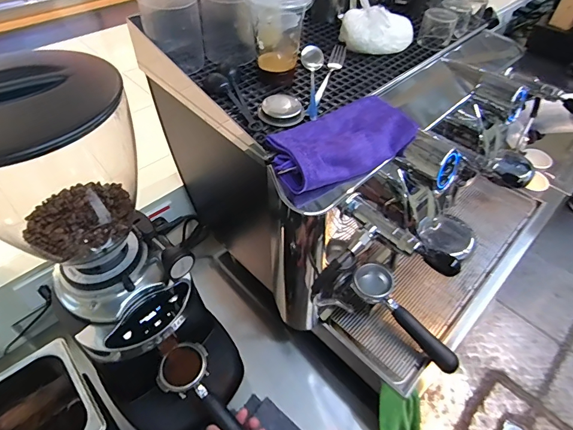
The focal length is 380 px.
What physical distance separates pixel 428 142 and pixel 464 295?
0.353 m

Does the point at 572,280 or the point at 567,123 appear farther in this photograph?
the point at 572,280

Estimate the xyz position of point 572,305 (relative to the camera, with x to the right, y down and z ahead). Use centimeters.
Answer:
(127.2, 40.0, 166.3)

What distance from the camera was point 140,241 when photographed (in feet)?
1.873

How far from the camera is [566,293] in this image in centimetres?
169.1

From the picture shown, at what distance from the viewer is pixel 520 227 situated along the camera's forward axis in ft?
2.698

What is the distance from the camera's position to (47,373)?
0.614m

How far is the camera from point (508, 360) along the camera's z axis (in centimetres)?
154.5

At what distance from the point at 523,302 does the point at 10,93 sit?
1.956m

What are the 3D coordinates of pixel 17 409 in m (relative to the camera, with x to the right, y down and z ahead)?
(-0.375, 0.269, 0.559)

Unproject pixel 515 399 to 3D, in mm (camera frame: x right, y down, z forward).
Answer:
(874, 699, 1457)

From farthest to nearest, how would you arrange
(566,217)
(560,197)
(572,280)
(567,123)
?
(566,217) > (572,280) > (560,197) > (567,123)

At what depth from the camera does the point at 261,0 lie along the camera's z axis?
501 millimetres

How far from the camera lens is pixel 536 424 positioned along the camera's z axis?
1395mm

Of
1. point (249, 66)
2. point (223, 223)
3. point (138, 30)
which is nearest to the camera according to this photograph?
point (138, 30)

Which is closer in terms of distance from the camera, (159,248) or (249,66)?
(159,248)

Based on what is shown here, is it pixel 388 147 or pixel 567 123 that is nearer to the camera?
pixel 388 147

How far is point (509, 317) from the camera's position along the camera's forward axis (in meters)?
1.655

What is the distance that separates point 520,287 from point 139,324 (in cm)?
177.3

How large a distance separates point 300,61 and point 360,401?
64.1cm

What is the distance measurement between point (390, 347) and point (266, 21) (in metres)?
0.572

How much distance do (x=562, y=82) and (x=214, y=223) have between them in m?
1.546

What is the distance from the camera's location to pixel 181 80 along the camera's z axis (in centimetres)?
53.9
